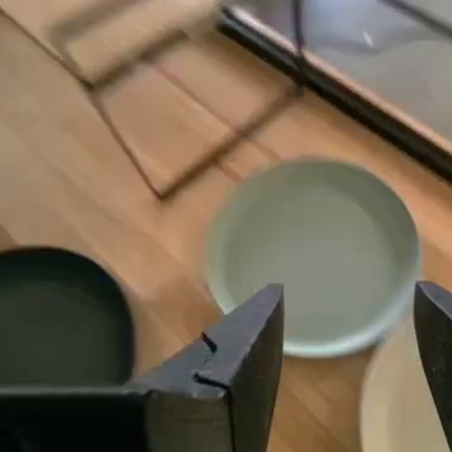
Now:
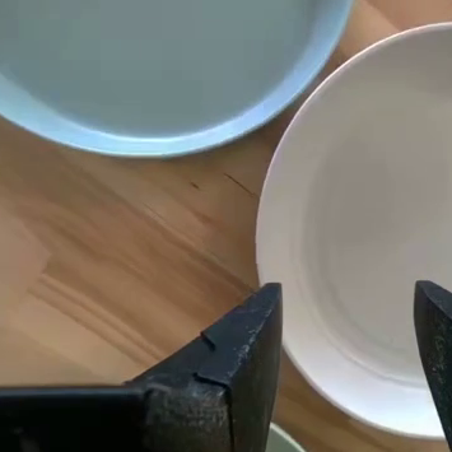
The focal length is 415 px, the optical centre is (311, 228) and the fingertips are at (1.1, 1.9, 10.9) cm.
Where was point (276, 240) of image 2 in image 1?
[374, 421]
